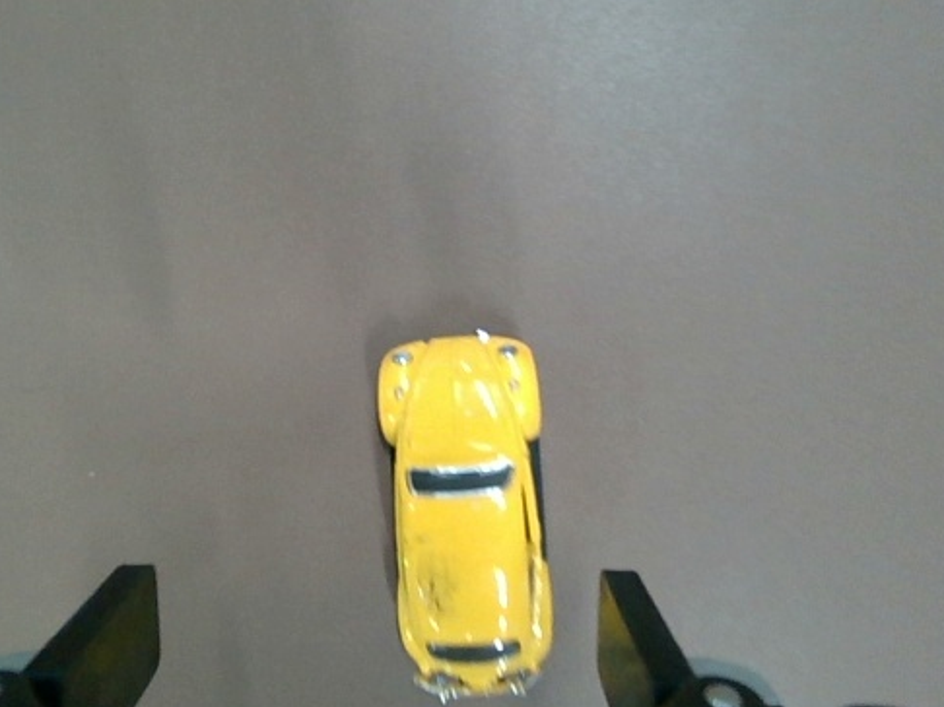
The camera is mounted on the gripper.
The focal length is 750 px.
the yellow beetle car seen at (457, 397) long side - 3.9 inches
